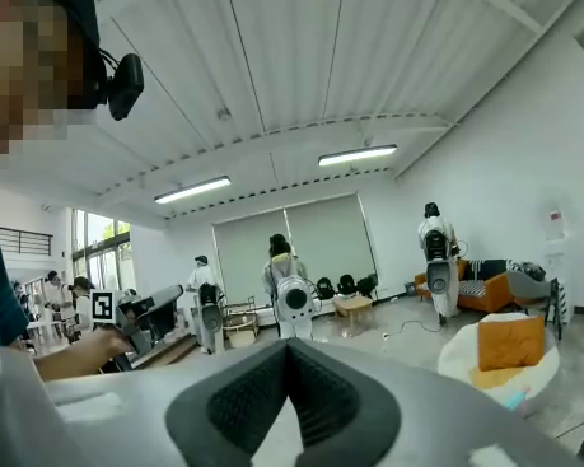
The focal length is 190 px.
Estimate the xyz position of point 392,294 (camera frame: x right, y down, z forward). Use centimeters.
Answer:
(229.2, 137.0, 397.4)

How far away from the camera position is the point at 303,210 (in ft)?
14.640

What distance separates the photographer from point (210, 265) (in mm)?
4241

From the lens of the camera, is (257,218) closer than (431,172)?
No

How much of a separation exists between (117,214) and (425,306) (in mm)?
5889

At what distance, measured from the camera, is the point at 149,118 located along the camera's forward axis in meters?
1.508

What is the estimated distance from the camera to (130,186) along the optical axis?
2.310 meters

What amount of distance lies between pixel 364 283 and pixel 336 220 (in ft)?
5.081

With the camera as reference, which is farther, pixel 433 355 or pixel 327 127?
pixel 327 127

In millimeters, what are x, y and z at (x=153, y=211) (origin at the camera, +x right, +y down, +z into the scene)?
(-3051, -507, 3699)

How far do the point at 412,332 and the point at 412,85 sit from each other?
315.1 centimetres

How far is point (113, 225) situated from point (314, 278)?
622.6 cm

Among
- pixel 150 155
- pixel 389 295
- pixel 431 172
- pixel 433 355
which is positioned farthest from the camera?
pixel 389 295

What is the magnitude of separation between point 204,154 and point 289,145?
3.773 feet

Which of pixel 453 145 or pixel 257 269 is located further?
pixel 257 269

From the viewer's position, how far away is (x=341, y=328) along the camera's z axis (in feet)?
10.100

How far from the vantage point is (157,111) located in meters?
1.463

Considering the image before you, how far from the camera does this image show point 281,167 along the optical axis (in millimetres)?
3291

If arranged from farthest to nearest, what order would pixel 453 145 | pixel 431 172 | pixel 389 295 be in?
1. pixel 389 295
2. pixel 431 172
3. pixel 453 145

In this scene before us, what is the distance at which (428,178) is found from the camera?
3285mm

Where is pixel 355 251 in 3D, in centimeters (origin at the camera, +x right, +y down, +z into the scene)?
(145.3, 40.0, 426.6)

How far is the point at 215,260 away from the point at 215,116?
324.7 centimetres

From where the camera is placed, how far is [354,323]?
9.722 feet
